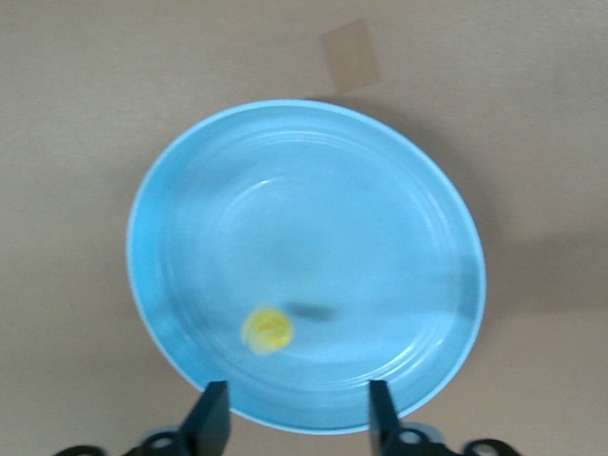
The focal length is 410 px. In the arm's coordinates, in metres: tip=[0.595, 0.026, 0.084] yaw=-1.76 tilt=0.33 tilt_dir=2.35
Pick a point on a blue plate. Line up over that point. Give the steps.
Blue plate: at (332, 198)
Where the gripper would land: (335, 300)
Gap right in the image ~ 0.000 m
Gap up in the image ~ 0.061 m
Image right, in the arm's axes = (cos(yaw), sin(yaw)) = (cos(-1.76), sin(-1.76)) = (-0.188, -0.982)
Image up, in the arm's axes = (-sin(yaw), cos(yaw)) = (0.982, -0.188)
Move = gap right * image right + gap up * image up = 0.000 * (-0.188, -0.982) + 0.061 * (0.982, -0.188) = (0.060, -0.011) m
Target = tip + move = (0.595, 0.026) + (0.060, -0.011) = (0.655, 0.015) m
Distance to move = sqrt(0.060**2 + (-0.011)**2) = 0.061 m
Lined up to begin with (within 0.02 m)? 0.061 >= 0.02, so no
